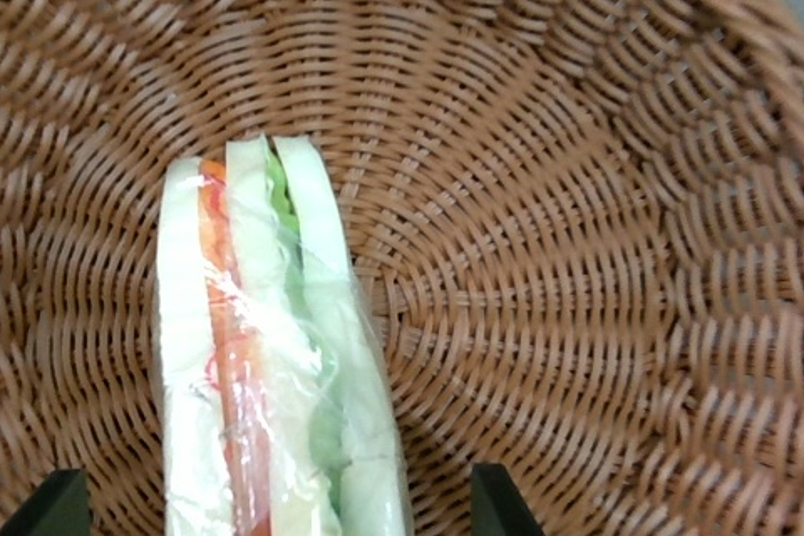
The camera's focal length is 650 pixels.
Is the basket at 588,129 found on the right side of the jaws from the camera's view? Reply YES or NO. YES
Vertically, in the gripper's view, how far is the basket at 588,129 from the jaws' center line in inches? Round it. up 3 inches
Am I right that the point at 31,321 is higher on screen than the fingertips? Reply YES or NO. YES
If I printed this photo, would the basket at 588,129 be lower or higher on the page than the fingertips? higher
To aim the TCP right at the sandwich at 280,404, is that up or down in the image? up
